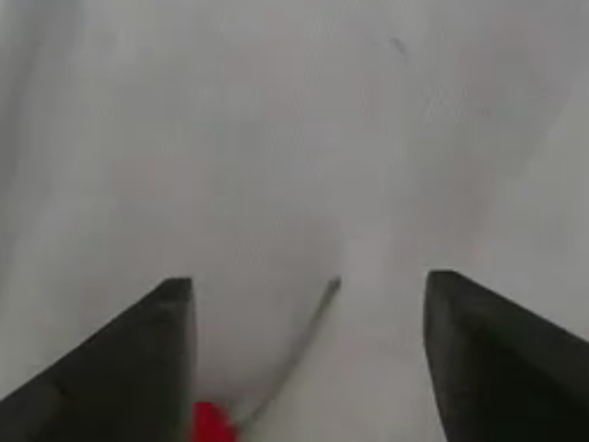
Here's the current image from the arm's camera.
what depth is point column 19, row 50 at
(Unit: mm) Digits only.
118
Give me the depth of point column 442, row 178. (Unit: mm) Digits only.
128
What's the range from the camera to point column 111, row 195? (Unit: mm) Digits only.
126
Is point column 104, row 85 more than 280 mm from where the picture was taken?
no
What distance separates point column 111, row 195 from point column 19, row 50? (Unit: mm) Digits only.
28
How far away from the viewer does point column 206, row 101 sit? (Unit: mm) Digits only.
123
